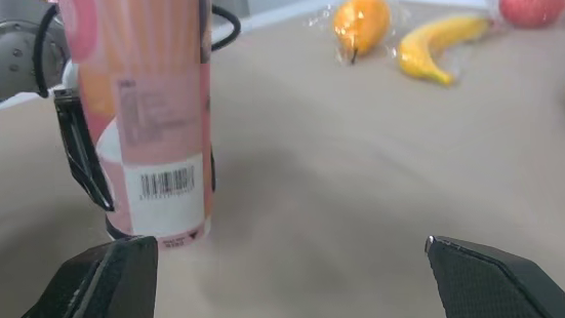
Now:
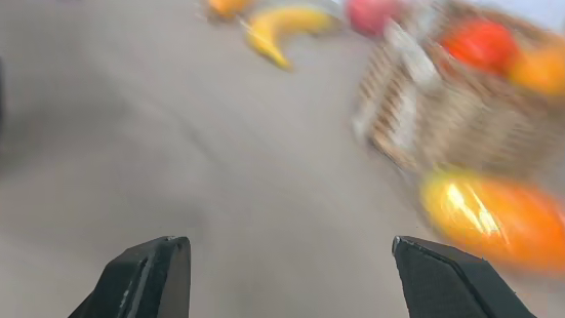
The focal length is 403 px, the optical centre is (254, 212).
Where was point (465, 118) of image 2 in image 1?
out of view
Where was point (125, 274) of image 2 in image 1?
on the gripper
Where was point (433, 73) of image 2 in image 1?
out of view
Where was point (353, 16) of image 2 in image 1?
[514, 13]
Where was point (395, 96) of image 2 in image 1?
out of view
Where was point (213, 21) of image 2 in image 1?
[354, 59]
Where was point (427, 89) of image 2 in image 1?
out of view
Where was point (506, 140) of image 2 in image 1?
out of view
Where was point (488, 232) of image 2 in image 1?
out of view
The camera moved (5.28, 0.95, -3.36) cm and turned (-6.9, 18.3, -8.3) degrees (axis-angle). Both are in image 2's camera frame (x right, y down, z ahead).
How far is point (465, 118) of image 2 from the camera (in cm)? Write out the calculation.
Match in image 1: out of view, so can't triangulate
Depth ≈ 34.2 cm
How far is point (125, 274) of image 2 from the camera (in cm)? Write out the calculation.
Match in image 1: it moves with the camera, so can't triangulate
Depth ≈ 7.2 cm
